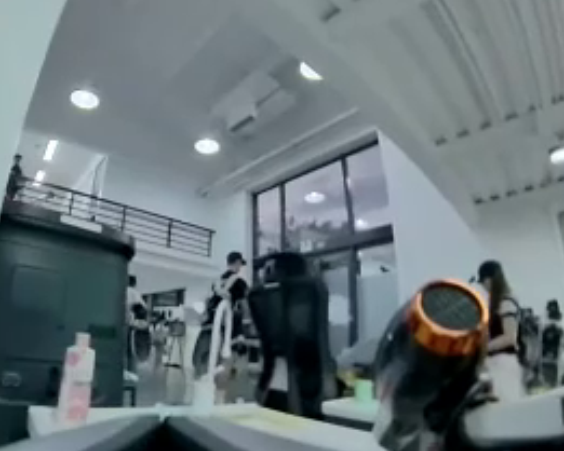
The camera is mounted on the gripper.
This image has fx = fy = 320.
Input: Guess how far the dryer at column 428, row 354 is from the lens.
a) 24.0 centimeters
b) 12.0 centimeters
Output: a
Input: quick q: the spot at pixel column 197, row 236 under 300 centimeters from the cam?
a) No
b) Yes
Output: a
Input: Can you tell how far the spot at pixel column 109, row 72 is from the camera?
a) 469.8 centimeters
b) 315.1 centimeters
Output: a
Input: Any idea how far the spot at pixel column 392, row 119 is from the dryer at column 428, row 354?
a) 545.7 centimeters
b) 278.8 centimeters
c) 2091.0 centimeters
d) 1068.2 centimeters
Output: b
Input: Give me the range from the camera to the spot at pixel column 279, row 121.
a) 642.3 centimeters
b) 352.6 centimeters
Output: a
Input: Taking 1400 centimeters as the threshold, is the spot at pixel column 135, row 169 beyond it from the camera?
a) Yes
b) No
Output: b
